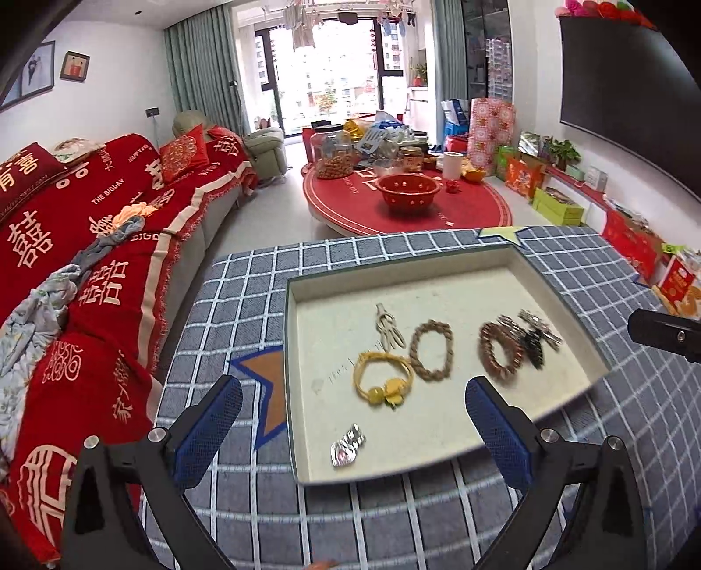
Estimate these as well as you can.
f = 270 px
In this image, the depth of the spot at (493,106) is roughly 172 cm.
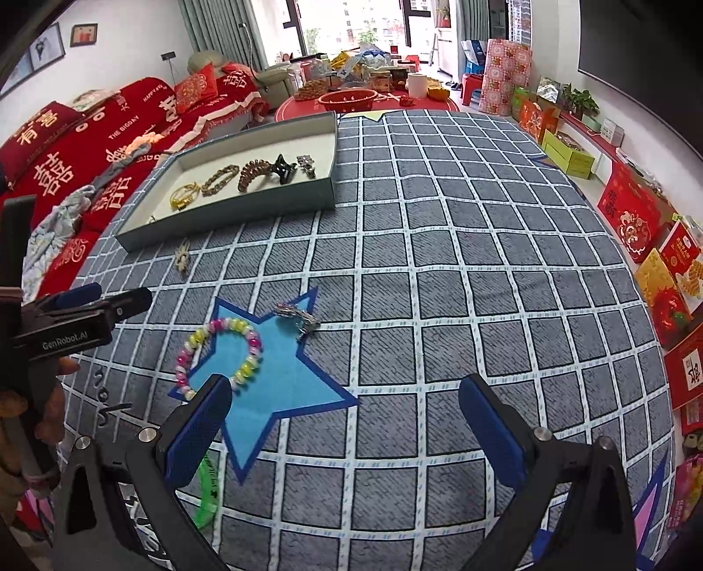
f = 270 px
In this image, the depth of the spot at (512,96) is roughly 152 cm.
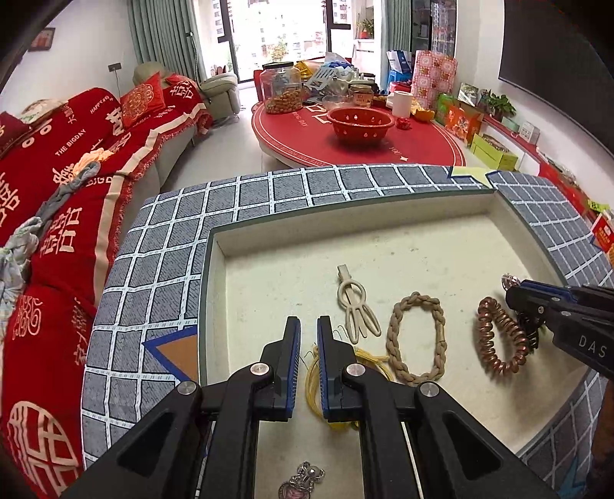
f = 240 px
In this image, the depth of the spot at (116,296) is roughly 18 cm.
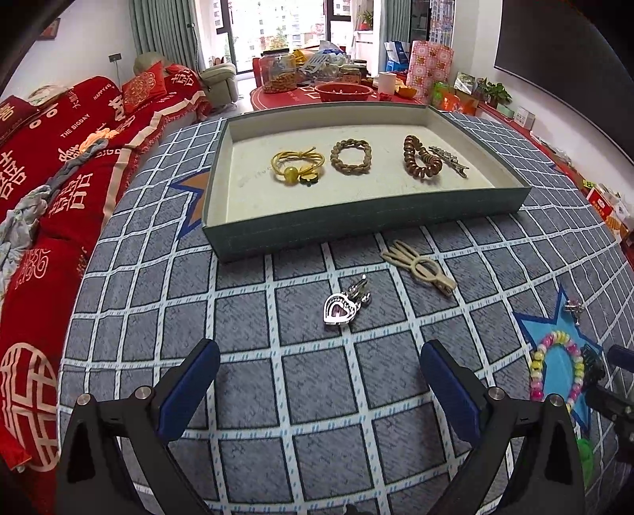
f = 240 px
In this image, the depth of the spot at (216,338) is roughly 13 cm.
